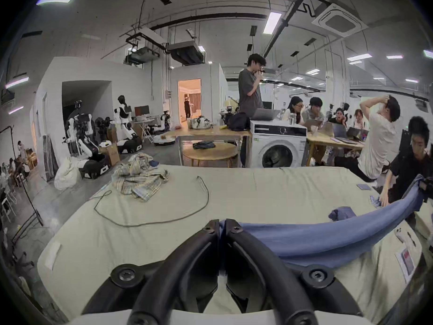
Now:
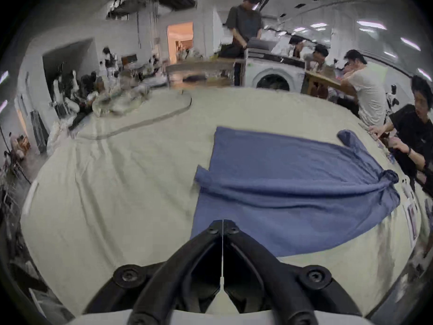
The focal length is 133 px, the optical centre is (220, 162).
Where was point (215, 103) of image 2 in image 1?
[229, 199]
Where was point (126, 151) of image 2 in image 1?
[161, 249]
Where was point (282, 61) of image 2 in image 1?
[286, 132]
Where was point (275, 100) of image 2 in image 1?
[280, 186]
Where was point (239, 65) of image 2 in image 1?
[246, 137]
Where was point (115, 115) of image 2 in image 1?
[137, 198]
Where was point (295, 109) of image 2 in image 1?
[297, 196]
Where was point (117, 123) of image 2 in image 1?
[142, 210]
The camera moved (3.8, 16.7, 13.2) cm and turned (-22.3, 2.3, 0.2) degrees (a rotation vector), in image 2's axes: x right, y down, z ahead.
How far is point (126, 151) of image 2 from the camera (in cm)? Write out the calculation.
Match in image 1: (161, 249)
Lens distortion: too large to triangulate
Depth: about 29.8 cm
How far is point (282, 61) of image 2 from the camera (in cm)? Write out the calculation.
Match in image 1: (286, 132)
Lens distortion: too large to triangulate
Depth: about 89.3 cm
